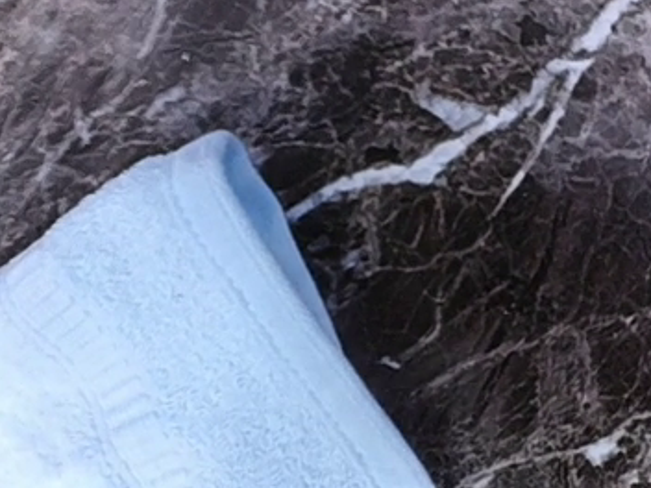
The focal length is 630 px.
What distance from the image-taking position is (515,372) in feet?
0.49

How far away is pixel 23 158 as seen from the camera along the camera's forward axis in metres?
0.20

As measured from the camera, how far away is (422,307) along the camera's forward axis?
6.18 inches

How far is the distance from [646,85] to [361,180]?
78 mm

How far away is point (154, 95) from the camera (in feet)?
0.60

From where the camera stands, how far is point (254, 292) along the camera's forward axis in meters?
0.16

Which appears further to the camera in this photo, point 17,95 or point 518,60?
point 17,95

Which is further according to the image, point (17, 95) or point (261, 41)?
point (17, 95)

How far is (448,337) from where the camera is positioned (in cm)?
15.5

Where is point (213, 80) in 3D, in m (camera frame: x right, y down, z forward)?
(-0.033, -0.047, 0.179)

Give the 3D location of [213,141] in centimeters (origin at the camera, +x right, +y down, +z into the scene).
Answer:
(-2.9, -2.6, 16.2)

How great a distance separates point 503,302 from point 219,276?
0.235 ft

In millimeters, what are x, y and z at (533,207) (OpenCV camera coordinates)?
(51, -9, 150)

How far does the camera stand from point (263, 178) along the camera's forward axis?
172mm

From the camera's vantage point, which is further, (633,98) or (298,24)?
(298,24)

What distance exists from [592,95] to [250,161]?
0.09 metres

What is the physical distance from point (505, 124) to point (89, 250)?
119mm

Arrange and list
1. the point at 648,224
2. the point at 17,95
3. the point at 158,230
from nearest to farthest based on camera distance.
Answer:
the point at 648,224
the point at 158,230
the point at 17,95

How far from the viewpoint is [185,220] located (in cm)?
16.2

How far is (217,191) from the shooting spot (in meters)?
0.16

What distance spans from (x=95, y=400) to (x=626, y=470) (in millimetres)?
150

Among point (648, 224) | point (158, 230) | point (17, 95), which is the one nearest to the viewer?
point (648, 224)

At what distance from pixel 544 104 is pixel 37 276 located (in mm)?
151
